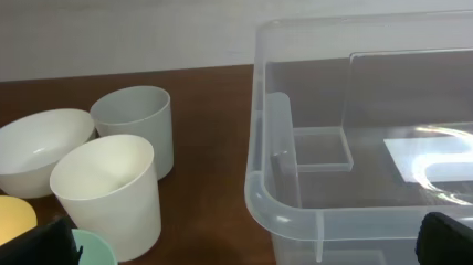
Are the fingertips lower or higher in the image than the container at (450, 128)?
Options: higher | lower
lower

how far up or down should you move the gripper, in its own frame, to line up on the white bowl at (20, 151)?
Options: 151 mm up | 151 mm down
151 mm down

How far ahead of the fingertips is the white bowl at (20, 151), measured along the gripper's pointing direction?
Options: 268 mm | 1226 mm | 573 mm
268 mm

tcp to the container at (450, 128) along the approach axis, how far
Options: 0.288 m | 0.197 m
0.288 m

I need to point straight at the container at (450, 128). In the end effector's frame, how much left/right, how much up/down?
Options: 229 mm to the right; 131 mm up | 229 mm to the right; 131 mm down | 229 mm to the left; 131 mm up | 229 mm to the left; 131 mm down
229 mm to the right; 131 mm down

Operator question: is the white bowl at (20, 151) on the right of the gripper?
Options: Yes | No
No

